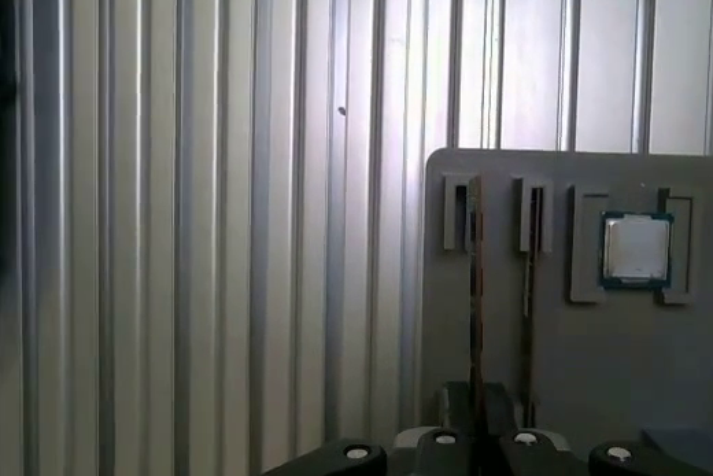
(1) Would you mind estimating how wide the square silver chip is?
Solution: 0.03 meters
